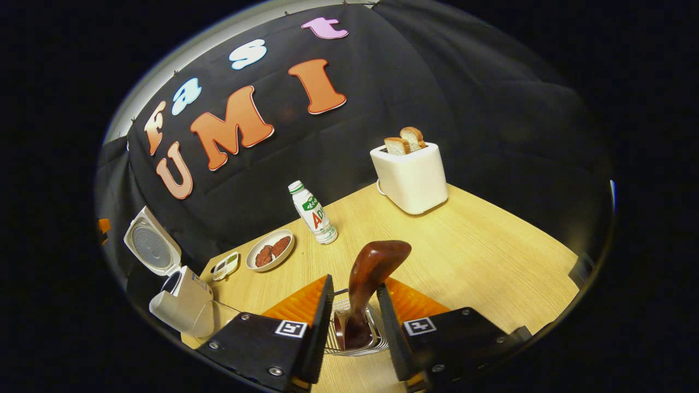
Question: Compute the depth of the spot at pixel (x=261, y=308) in camera coordinates. Answer in cm. Format: JSON
Answer: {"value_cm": 30.2}

Question: Compare the spot at pixel (x=276, y=87) with the spot at pixel (x=412, y=166): which one is closer to the camera? Format: JSON
Answer: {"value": "spot at pixel (x=412, y=166)"}

Question: Compute the depth of the spot at pixel (x=384, y=185) in camera coordinates. Answer in cm. Format: JSON
Answer: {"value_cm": 50.1}

Question: So how far is the spot at pixel (x=276, y=87) from the spot at pixel (x=235, y=166)? Answer in cm. Format: JSON
Answer: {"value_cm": 40.9}

Question: Determine whether the spot at pixel (x=377, y=228) is positioned farther from the camera than the spot at pixel (x=428, y=89). Format: JSON
Answer: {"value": false}

Question: Not the pixel distance, the real one: how far is the spot at pixel (x=412, y=166) from the spot at pixel (x=384, y=185)? Answer in cm. Format: JSON
Answer: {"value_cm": 17.9}

